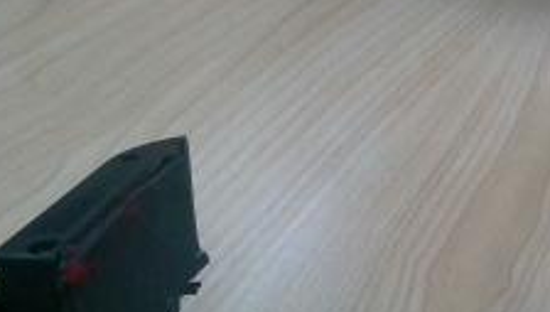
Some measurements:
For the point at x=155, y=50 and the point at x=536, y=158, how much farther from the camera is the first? approx. 5 cm
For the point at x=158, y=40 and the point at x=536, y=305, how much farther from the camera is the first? approx. 10 cm
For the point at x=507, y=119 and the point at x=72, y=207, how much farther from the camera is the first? approx. 12 cm
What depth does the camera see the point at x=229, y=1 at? approx. 27 cm
